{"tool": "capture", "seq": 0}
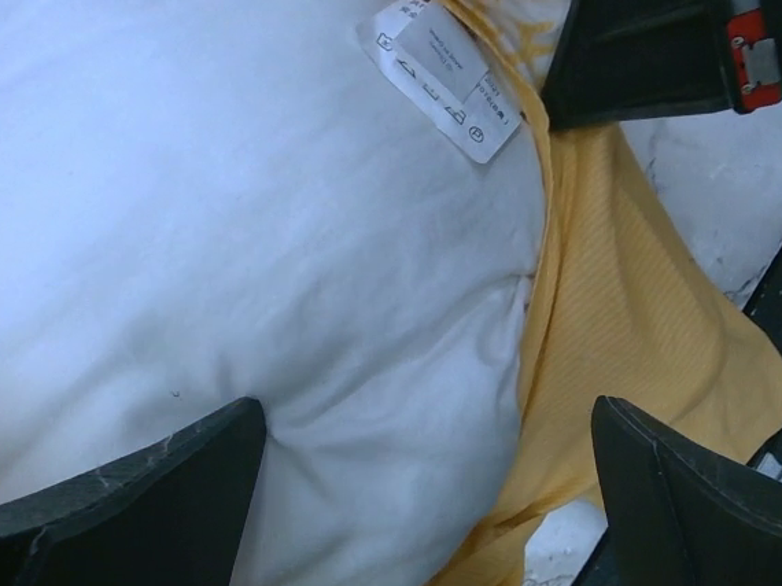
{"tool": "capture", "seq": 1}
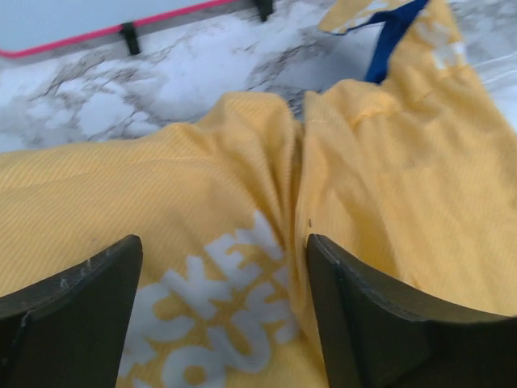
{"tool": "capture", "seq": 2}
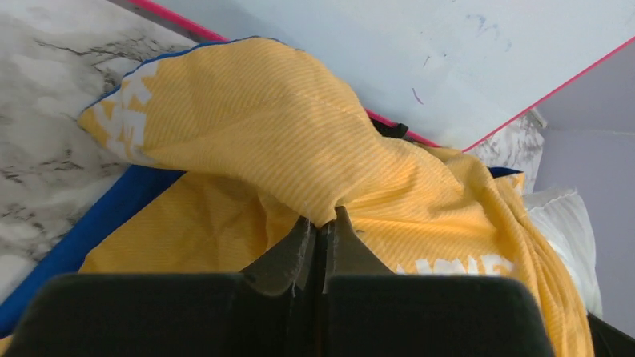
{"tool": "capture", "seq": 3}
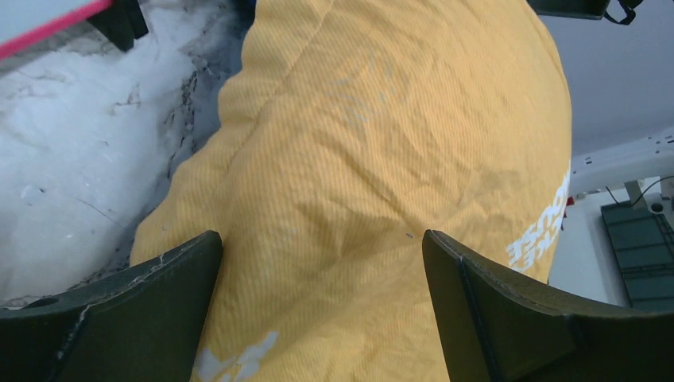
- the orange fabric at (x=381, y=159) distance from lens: 6.2 inches.
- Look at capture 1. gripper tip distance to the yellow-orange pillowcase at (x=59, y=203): 3.3 inches.
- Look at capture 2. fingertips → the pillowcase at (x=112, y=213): 5.5 inches.
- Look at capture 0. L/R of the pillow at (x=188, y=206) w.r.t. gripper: Left.
